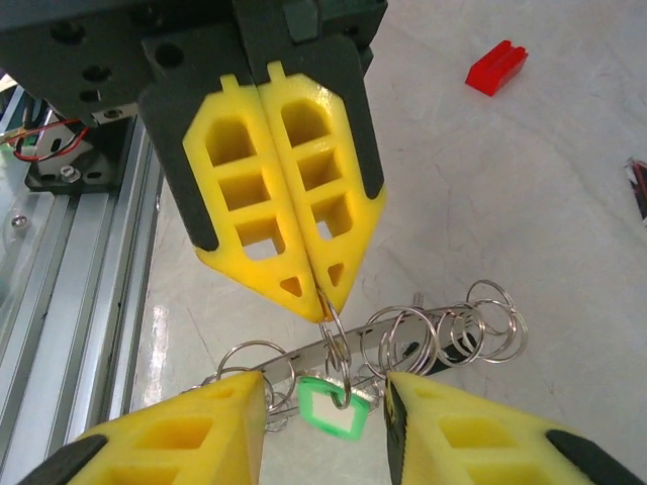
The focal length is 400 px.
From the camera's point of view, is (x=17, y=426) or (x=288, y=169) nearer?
(x=288, y=169)

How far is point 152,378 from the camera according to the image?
23.8cm

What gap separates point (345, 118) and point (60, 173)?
29.7 cm

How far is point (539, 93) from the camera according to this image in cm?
39.9

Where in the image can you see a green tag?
(329, 409)

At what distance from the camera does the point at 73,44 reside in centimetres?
8.6

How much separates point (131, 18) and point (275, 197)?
4.9 centimetres

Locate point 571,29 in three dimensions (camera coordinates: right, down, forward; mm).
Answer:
(299, -253, 465)

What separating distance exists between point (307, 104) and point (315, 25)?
1.8 cm

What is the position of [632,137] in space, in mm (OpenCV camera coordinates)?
(294, -99, 368)

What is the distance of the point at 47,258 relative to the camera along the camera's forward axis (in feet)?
0.91

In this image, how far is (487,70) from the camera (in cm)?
38.5

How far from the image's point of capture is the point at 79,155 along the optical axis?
12.48 inches

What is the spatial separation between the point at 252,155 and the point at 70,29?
0.05 metres

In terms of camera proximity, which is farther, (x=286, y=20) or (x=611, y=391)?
(x=611, y=391)

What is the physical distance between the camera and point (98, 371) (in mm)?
241

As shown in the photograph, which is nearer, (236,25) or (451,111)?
(236,25)

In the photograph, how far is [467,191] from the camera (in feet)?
1.07
